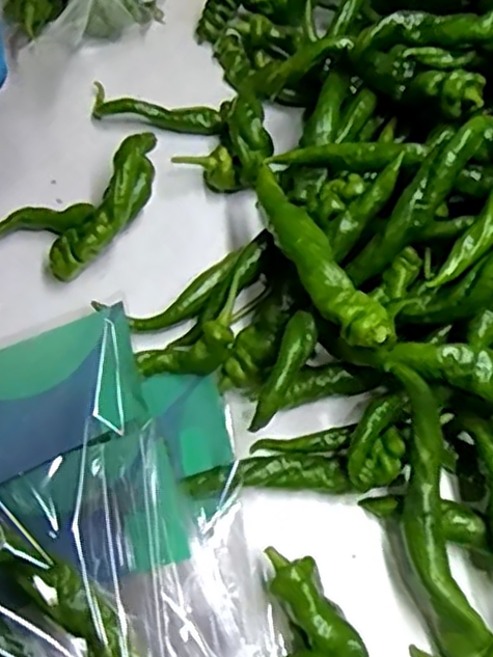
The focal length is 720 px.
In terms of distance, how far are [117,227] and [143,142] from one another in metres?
0.092

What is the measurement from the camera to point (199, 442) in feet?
1.909

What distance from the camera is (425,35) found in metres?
0.612

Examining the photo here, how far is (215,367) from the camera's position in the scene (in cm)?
60.4

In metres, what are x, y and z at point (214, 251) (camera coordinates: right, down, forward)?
(-0.032, -0.074, 0.684)

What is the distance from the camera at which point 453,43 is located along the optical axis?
23.86 inches

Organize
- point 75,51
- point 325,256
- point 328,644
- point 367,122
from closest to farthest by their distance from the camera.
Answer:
1. point 328,644
2. point 325,256
3. point 367,122
4. point 75,51

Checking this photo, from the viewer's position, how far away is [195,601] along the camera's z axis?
0.515 meters

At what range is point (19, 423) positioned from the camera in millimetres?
554

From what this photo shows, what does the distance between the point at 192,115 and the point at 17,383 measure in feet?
1.118

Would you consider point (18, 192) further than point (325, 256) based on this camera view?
Yes

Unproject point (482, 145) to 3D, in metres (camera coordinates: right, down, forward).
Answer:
(0.175, -0.137, 0.546)

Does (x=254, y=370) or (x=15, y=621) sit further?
(x=254, y=370)

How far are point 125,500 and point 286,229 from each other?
242 mm

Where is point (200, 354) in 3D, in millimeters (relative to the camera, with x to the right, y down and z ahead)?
(-39, 21, 594)

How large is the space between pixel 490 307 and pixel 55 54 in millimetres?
538

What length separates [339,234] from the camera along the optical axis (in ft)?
1.931

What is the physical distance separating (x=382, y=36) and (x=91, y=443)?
41.8 centimetres

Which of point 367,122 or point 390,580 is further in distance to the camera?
point 367,122

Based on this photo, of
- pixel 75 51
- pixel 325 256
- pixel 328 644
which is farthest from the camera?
pixel 75 51

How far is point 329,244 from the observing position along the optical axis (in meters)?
0.577

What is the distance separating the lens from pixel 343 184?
0.611 meters

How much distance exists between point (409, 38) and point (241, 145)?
0.561 feet
